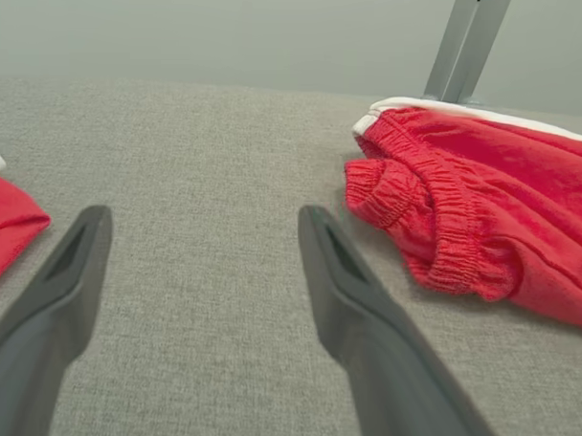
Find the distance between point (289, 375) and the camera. 7.7 in
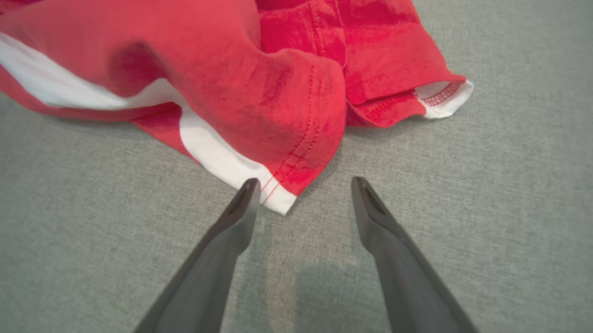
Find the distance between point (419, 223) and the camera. 4.5 in
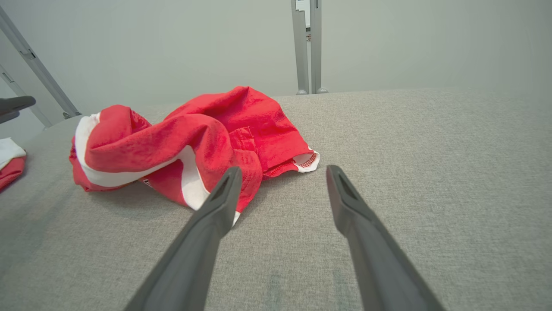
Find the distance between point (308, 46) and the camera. 25.5 in
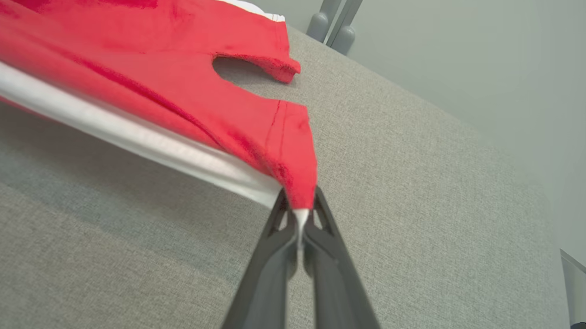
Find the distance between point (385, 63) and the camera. 27.6 in
